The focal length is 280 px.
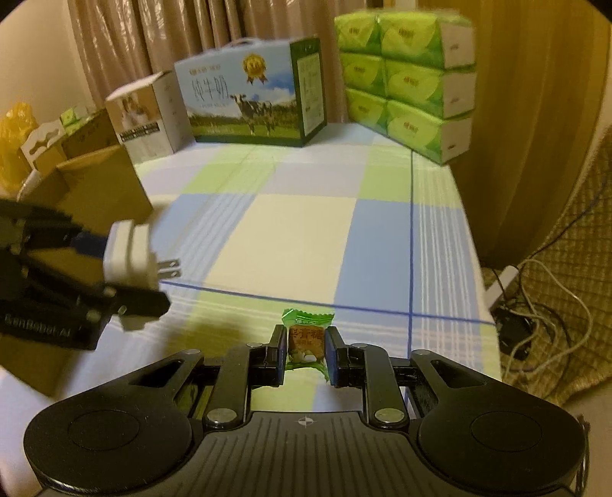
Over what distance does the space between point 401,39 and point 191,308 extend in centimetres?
47.6

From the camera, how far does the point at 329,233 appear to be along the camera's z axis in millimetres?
341

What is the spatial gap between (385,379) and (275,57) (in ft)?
1.574

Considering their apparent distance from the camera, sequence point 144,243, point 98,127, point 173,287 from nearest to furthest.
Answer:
point 144,243 < point 173,287 < point 98,127

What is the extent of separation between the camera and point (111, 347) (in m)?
0.261

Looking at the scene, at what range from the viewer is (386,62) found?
1.246ft

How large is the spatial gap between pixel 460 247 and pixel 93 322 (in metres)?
0.348

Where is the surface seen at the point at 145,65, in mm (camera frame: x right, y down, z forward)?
(-891, -1118, 1133)

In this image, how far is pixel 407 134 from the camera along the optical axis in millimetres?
444

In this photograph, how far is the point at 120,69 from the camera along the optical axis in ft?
3.918

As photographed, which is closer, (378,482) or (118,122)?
(378,482)

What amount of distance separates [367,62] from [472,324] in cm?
46.2

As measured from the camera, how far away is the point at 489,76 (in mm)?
390

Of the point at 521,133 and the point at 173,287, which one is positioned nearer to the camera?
the point at 173,287

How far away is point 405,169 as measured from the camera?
1.383 ft

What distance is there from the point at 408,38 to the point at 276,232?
354 millimetres

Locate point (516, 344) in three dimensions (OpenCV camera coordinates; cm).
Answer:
(47.4, 17.8, 49.3)

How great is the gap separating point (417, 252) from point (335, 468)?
295 millimetres

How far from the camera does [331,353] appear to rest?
0.354 ft

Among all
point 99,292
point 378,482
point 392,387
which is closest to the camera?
point 378,482

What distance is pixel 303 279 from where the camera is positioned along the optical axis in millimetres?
299

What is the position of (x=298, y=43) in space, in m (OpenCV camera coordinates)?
(-0.010, -0.363, 0.367)

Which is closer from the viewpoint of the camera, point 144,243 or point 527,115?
point 144,243
